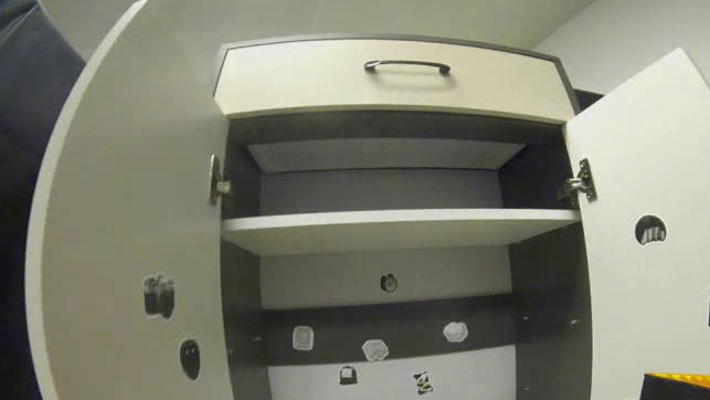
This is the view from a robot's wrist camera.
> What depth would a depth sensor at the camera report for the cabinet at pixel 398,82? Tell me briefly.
Maybe 225mm.
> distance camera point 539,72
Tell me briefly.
Roughly 245mm from the viewpoint.
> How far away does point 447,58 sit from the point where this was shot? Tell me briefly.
About 238mm from the camera.
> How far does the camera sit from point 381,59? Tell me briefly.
Its depth is about 234mm.
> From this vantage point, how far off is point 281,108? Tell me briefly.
The camera is 216mm from point 281,108.
